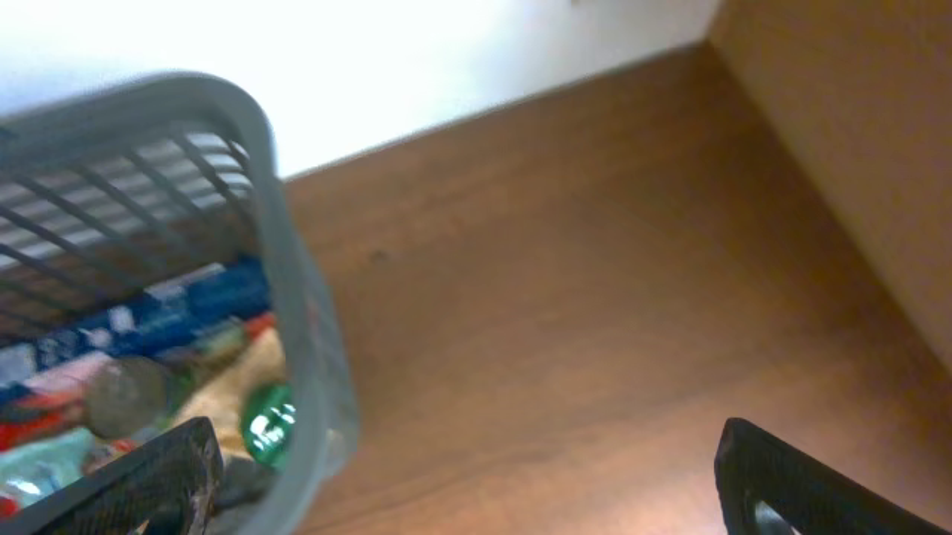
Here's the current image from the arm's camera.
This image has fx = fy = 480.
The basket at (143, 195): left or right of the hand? Left
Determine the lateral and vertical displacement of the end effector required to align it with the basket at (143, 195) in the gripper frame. Left by 26.6 centimetres, down by 3.7 centimetres
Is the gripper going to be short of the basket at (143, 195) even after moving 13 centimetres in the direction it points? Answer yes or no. Yes
